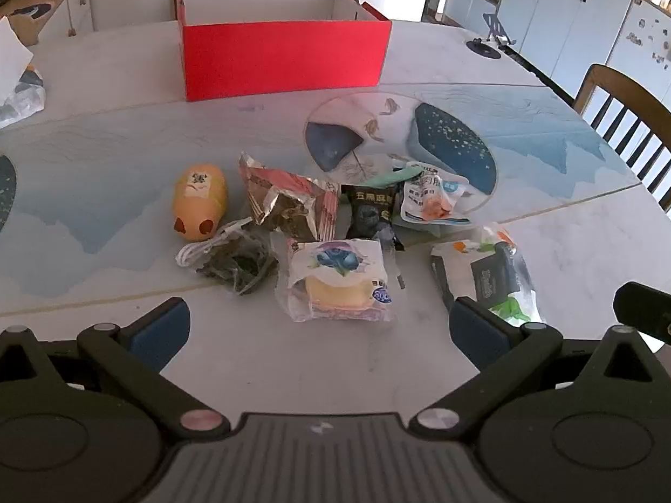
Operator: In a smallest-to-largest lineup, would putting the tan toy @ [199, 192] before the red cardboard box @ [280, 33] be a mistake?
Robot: no
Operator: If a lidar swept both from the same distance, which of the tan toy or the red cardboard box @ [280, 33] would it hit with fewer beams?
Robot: the tan toy
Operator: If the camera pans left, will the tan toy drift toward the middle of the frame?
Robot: yes
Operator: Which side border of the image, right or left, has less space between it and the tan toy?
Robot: left
